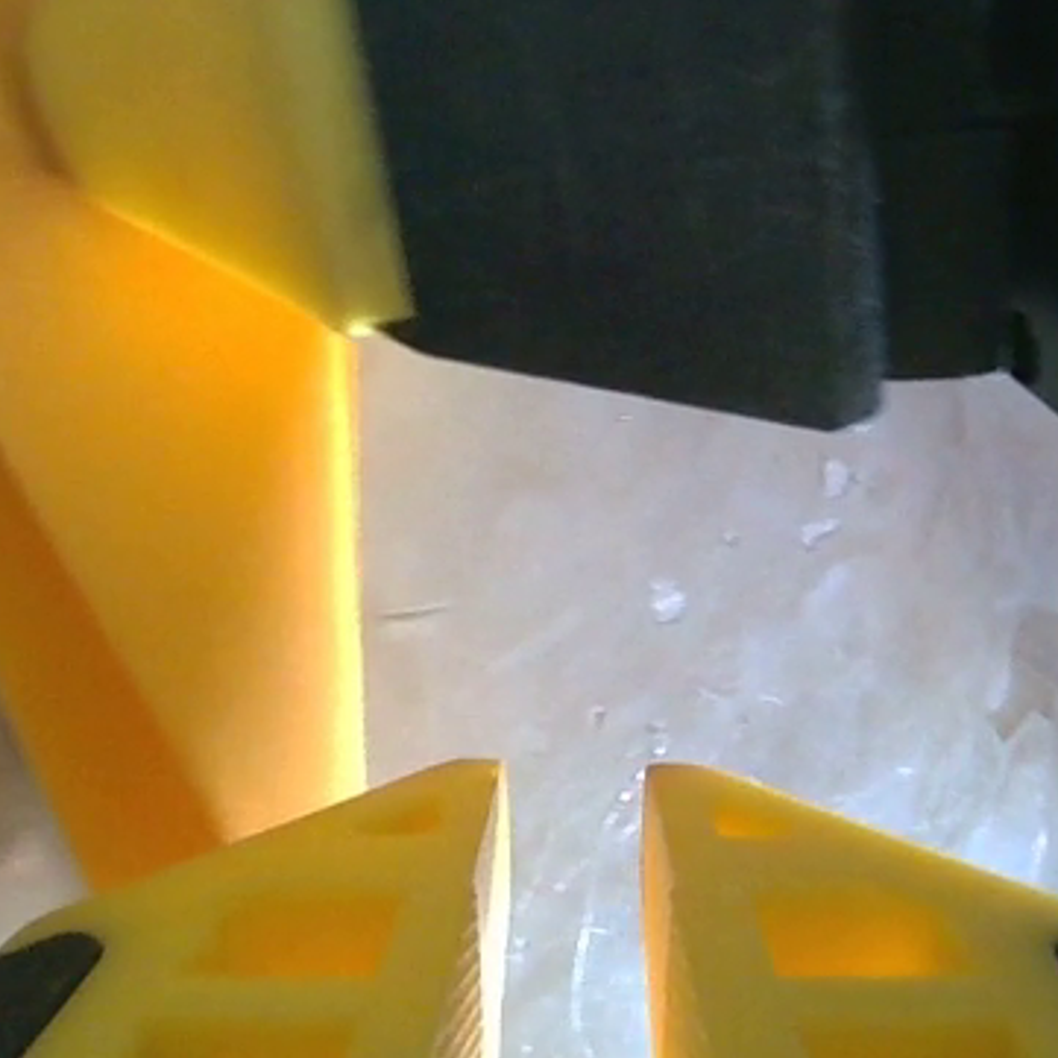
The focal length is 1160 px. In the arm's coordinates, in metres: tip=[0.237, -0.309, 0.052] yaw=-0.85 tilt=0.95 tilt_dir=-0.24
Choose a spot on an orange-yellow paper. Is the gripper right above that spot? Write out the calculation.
Orange-yellow paper: at (121, 426)
Going straight down, the gripper lands at: (301, 737)
Error right in the picture ≈ -0.021 m
Error up in the picture ≈ 0.033 m
Picture right, in the arm's axes = (cos(yaw), sin(yaw)) = (cos(-0.85), sin(-0.85)) = (0.660, -0.751)
Picture up, in the arm's axes = (-sin(yaw), cos(yaw)) = (0.751, 0.660)
Move = error right · picture right + error up · picture up = -0.021 · (0.660, -0.751) + 0.033 · (0.751, 0.660) = (0.011, 0.038) m
Target = tip + move = (0.237, -0.309) + (0.011, 0.038) = (0.248, -0.271) m
Length of the move = √(0.011² + 0.038²) = 0.040 m
Lined up (within 0.02 m)? 0.040 ≥ 0.02, so no
